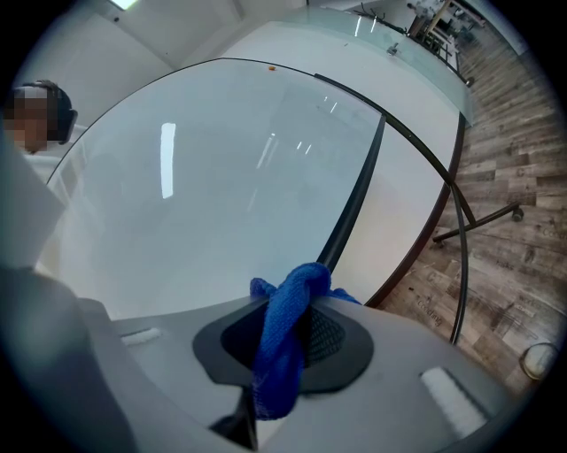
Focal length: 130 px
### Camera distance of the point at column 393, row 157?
about 65.9 cm

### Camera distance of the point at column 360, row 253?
about 78.3 cm

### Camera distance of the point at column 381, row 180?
about 69.8 cm

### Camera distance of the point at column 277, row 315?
about 7.4 cm

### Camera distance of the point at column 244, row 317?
about 6.3 cm

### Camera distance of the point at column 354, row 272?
about 80.5 cm

